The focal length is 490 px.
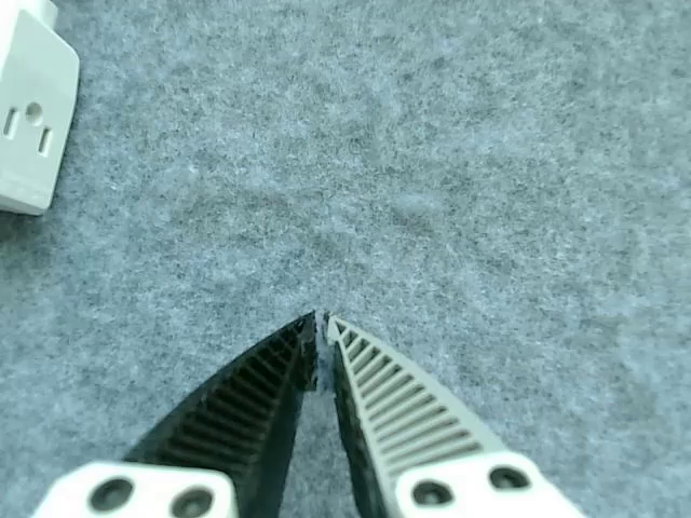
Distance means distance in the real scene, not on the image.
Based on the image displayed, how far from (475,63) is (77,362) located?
13.2 cm

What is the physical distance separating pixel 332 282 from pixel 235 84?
60 mm

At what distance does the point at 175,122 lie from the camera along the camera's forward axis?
0.13m

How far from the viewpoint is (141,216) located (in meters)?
0.13

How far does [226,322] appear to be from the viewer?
0.13 meters

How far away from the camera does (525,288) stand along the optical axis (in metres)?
0.13

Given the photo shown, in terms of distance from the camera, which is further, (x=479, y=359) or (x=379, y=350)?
(x=479, y=359)

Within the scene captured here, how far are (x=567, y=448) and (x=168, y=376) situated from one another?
103 millimetres

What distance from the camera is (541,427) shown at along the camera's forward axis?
0.408 feet

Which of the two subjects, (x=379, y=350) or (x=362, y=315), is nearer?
(x=379, y=350)

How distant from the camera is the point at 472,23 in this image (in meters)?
0.14

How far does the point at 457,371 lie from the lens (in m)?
0.13

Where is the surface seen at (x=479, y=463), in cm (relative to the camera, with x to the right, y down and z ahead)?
(2.1, 3.2, 7.6)

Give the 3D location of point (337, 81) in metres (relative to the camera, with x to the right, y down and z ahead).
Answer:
(-0.002, -0.048, 0.134)

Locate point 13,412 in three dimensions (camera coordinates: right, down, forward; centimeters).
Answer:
(-8.4, 3.9, 12.4)

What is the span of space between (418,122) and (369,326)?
0.06 m

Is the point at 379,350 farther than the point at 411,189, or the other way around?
the point at 411,189

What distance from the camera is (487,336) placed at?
5.04 inches

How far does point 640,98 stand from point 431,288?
7.8 centimetres

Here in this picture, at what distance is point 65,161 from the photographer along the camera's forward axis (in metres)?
0.13

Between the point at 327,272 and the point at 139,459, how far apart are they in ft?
0.21
